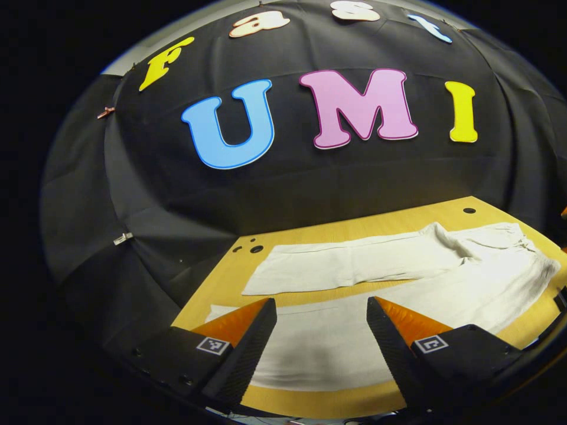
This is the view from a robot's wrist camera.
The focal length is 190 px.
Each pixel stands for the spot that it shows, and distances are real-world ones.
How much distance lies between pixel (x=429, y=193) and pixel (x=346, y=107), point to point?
About 48.4 cm.
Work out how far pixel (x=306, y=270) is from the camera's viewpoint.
About 48.5 cm.
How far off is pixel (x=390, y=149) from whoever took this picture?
About 50.4 cm.
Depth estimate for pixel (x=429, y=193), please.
About 56.6 cm.
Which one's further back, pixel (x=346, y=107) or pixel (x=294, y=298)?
Pixel (x=346, y=107).
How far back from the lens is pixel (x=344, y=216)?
About 69.2 cm.
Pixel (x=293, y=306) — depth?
About 36.2 cm.
